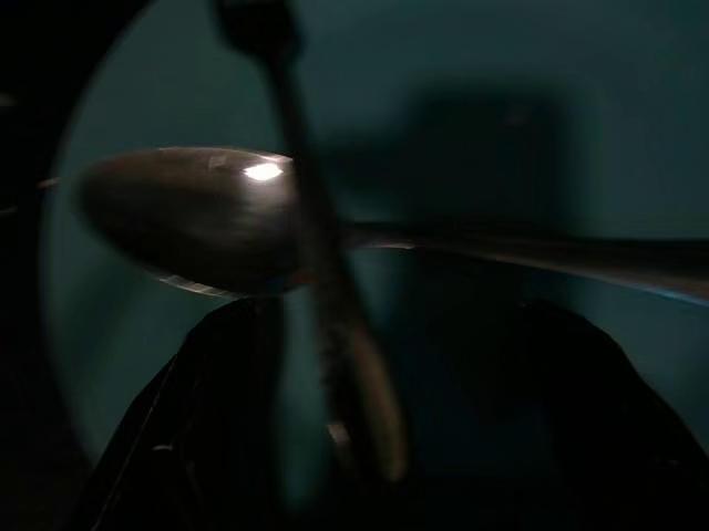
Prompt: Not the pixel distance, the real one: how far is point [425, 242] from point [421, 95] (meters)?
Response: Approx. 0.040 m.

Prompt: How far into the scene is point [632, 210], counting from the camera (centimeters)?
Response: Approx. 10.2 cm.

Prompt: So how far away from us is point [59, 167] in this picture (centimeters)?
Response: Approx. 12.1 cm.

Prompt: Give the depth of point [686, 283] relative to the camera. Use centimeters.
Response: Approx. 8.6 cm.

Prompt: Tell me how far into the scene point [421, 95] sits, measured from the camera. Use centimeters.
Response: Approx. 11.5 cm.

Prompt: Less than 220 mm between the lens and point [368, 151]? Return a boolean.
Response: True

